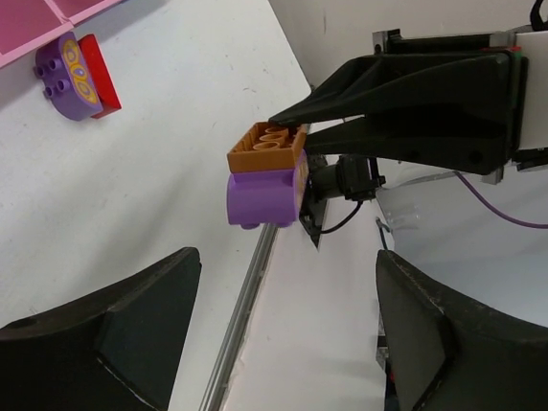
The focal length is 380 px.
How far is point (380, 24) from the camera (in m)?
0.777
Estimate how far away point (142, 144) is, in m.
0.380
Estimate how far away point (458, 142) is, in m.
0.199
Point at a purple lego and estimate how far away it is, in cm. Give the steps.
Pixel: (60, 67)
Opposite edges: (45, 88), (88, 70)
Apparent span = sqrt((88 - 45)^2 + (88 - 70)^2) = 47 px
Actual span: about 3.6 cm
Distance from the camera = focal length * actual span / apparent span = 380 * 3.6 / 47 = 29.1 cm
